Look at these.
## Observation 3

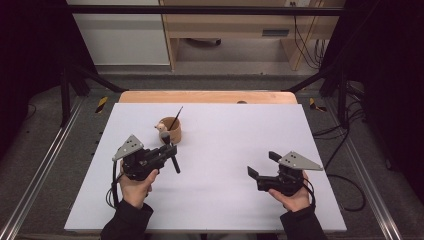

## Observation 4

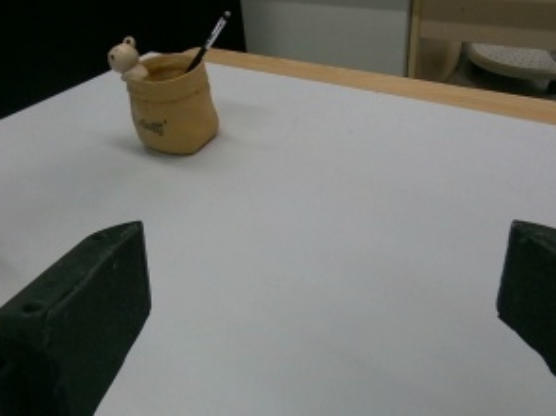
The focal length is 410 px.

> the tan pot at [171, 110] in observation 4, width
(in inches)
3.1
